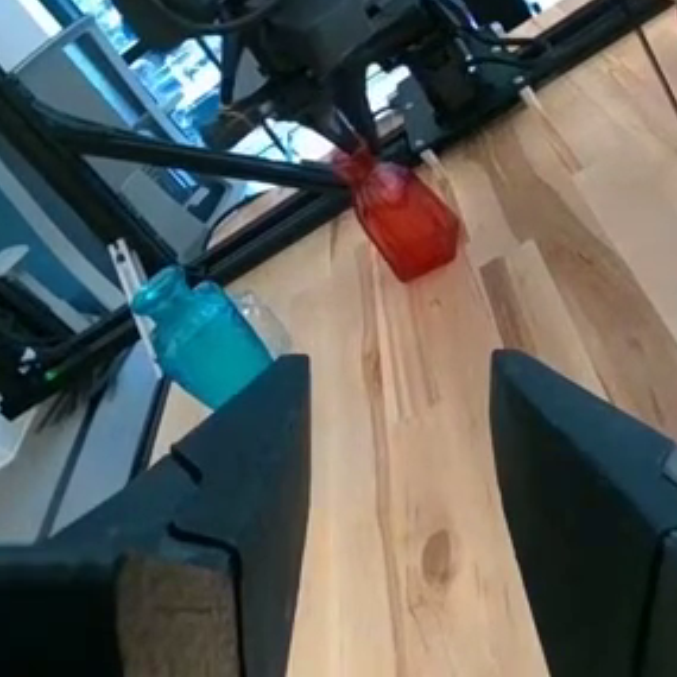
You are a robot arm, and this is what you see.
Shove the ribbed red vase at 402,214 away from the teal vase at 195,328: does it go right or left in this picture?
right
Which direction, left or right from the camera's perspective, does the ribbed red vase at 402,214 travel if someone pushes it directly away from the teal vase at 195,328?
right
